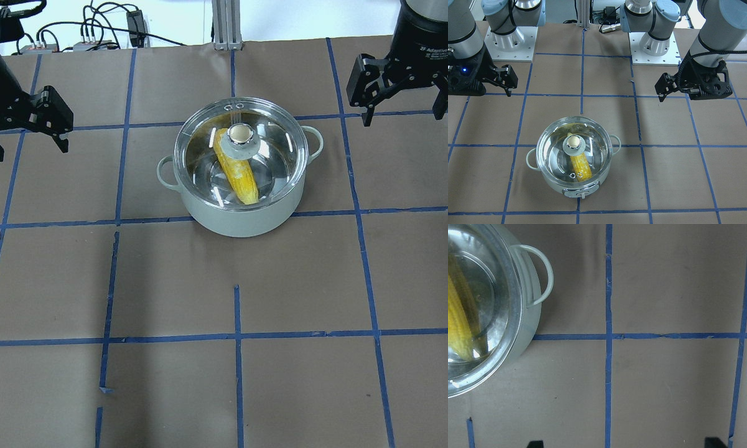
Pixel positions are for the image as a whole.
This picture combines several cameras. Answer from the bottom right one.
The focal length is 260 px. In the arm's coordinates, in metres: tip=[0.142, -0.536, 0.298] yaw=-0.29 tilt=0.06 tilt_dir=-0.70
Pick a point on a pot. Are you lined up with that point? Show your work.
Pot: pixel (531, 321)
Going straight down, the gripper lands at: (600, 359)
Offset right in the image ≈ -0.093 m
Offset up in the image ≈ 0.071 m
Image right, in the arm's axes = (cos(yaw), sin(yaw)) = (cos(-0.29), sin(-0.29)) = (0.958, -0.286)
Image up, in the arm's axes = (-sin(yaw), cos(yaw)) = (0.286, 0.958)
Move = offset right * image right + offset up * image up = -0.093 * (0.958, -0.286) + 0.071 * (0.286, 0.958) = (-0.069, 0.095) m
Target = tip + move = (0.142, -0.536) + (-0.069, 0.095) = (0.073, -0.441) m
Distance to move = sqrt((-0.069)^2 + 0.095^2) = 0.117 m
Lined up (within 0.02 m)? 0.117 >= 0.02, so no
